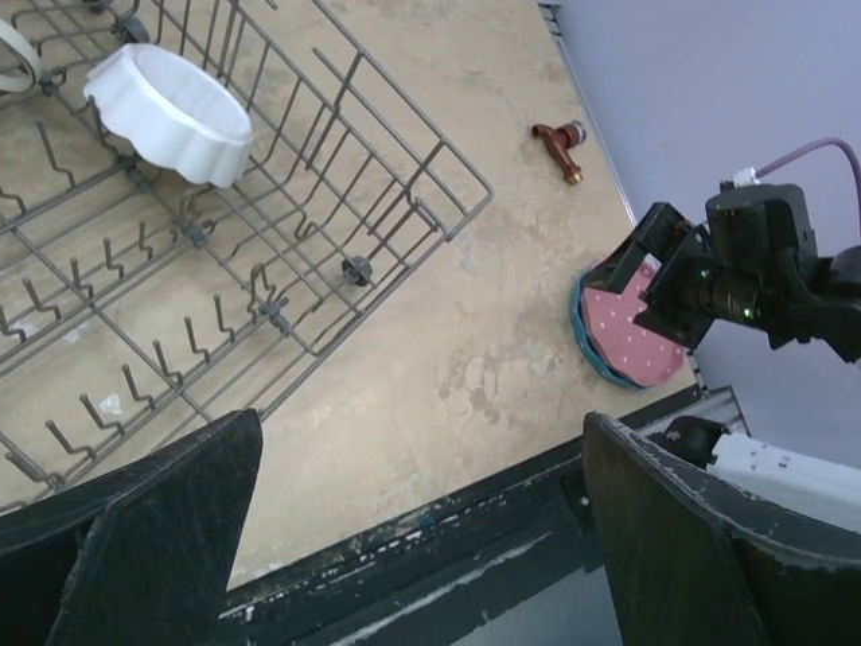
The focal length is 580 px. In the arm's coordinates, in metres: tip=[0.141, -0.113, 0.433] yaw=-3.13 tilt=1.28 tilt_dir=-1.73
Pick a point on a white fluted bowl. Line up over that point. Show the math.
White fluted bowl: at (166, 106)
Going straight down, the gripper lands at: (196, 523)
Gap right in the image ≈ -0.088 m
Gap up in the image ≈ 0.295 m
Image right, in the arm's axes = (cos(yaw), sin(yaw)) = (cos(-3.13), sin(-3.13)) = (-1.000, -0.012)
Image up, in the arm's axes = (-sin(yaw), cos(yaw)) = (0.012, -1.000)
Move = gap right × image right + gap up × image up = -0.088 × (-1.000, -0.012) + 0.295 × (0.012, -1.000) = (0.092, -0.294) m
New position = tip + move = (0.141, -0.113) + (0.092, -0.294) = (0.233, -0.407) m
Length of the move = √(0.092² + (-0.294)²) = 0.308 m
Lined up to begin with (within 0.02 m)? 0.308 ≥ 0.02, so no
